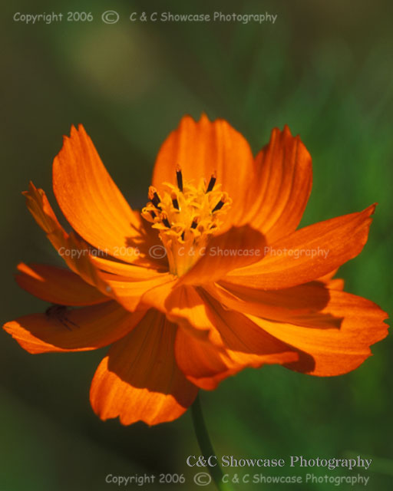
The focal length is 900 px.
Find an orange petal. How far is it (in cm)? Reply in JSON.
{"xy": [307, 252], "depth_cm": 13.0}
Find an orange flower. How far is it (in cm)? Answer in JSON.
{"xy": [195, 272], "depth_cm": 12.2}
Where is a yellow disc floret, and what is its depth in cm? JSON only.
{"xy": [186, 218], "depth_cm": 14.0}
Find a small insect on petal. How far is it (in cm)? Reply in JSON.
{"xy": [60, 315], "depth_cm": 12.6}
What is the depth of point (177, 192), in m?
0.142
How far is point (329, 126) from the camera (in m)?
0.172
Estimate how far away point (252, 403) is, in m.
0.168
